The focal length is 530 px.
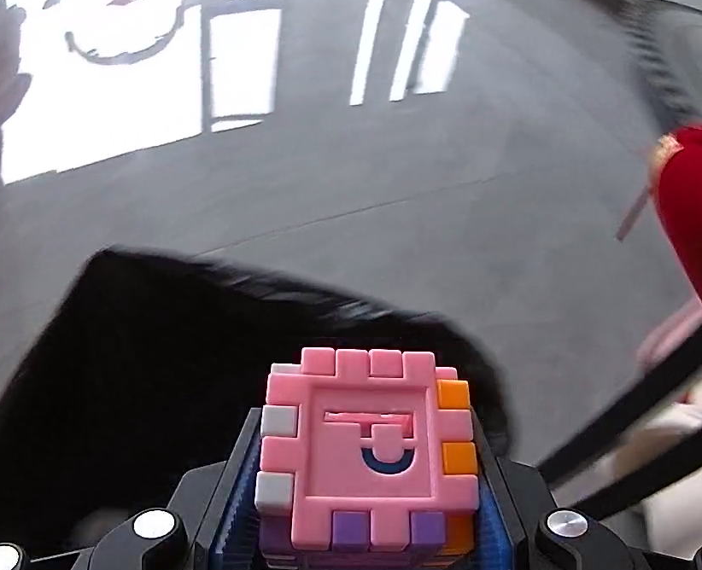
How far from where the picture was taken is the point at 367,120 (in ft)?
3.06

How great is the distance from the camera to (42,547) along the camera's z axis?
1.053ft

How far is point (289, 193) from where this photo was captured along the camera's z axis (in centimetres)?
77.6

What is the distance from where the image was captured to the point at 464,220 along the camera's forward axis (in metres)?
0.79

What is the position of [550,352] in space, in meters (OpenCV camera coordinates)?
(0.262, 0.088, 0.659)

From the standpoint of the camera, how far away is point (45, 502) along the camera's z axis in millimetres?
326

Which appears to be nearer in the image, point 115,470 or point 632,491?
point 632,491

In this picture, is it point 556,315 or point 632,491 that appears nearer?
point 632,491

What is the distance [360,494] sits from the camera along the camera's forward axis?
0.08 metres

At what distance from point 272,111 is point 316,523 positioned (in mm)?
913

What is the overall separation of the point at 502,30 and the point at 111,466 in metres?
1.45

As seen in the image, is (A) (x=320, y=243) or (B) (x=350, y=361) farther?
(A) (x=320, y=243)

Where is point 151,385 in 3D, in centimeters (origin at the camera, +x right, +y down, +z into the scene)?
(-16.9, 8.3, 42.1)

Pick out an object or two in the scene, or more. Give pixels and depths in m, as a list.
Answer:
- black trash bag (207,379): 0.437 m

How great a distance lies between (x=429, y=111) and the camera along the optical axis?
3.230ft

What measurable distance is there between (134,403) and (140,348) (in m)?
0.05

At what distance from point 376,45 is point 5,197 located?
0.85m

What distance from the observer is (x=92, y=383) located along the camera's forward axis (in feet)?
1.23
